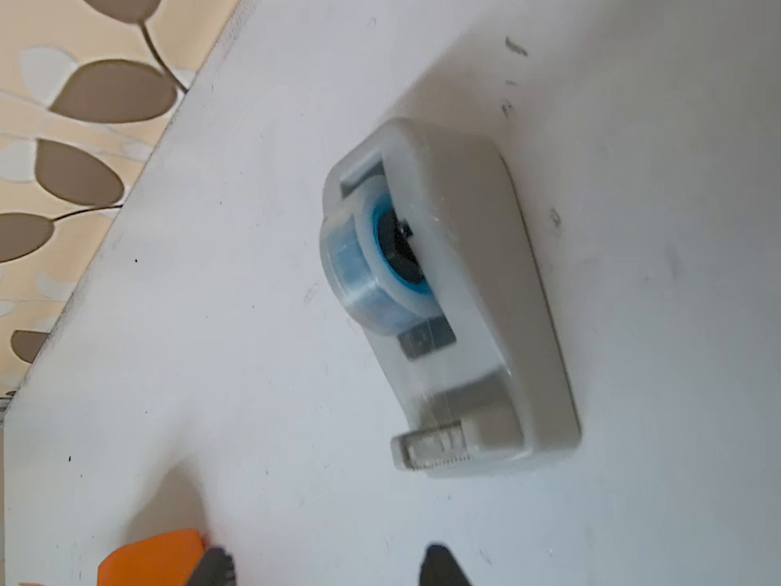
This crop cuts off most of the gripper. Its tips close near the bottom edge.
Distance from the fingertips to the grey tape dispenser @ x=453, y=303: 10 cm.
